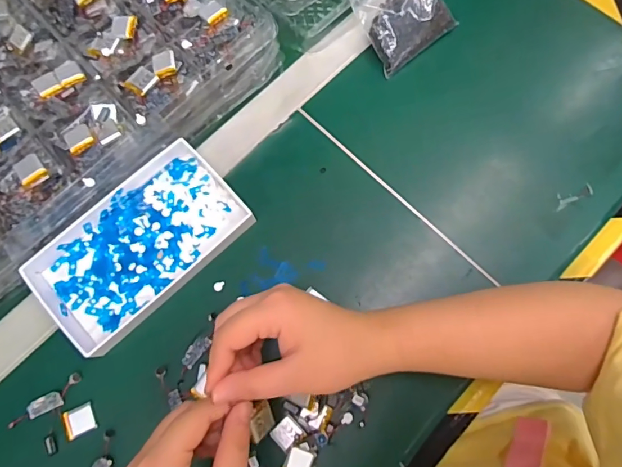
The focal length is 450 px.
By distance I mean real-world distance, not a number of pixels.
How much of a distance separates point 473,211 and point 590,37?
226 mm

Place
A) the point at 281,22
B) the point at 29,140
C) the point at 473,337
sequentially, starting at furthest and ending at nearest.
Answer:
1. the point at 281,22
2. the point at 29,140
3. the point at 473,337

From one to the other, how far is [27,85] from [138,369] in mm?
273

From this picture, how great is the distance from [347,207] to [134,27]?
0.257 metres

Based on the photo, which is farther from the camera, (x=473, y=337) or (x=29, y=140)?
(x=29, y=140)

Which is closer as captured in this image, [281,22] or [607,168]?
[607,168]

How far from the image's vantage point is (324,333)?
0.945 feet

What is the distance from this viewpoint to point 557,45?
443 mm

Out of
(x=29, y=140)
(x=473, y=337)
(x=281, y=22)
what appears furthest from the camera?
(x=281, y=22)

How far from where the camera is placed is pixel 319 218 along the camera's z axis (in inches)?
16.29

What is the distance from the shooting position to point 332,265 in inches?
15.83

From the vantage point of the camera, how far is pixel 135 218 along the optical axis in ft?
1.367

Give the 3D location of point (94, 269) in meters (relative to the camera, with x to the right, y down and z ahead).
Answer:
(-0.192, 0.032, 0.414)

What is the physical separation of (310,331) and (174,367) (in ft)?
0.531

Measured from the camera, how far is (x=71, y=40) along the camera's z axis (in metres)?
0.421

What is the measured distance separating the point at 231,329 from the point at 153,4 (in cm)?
31.5

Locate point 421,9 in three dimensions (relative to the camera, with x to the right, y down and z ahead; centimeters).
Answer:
(10.7, -21.6, 42.2)

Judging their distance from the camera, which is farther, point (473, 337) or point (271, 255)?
point (271, 255)

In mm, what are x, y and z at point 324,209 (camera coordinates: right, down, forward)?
(13, -23, 417)

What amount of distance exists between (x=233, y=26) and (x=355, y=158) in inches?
6.32

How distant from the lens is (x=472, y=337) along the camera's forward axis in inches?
12.34

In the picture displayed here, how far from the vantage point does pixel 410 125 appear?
434 mm

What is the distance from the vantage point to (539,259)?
38.8cm
